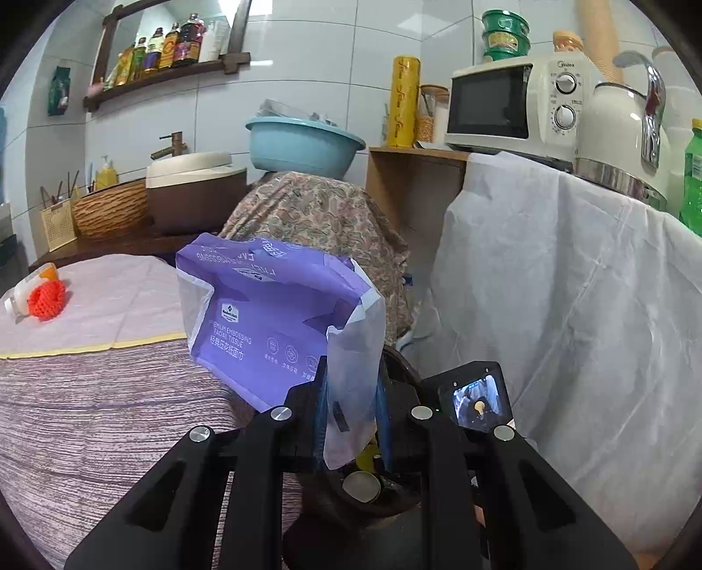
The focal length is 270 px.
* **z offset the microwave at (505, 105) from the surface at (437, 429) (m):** 0.335
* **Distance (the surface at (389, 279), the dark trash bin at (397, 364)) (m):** 0.320
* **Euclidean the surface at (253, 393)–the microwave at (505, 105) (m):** 0.659
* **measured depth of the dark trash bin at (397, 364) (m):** 0.467
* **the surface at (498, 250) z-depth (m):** 0.365
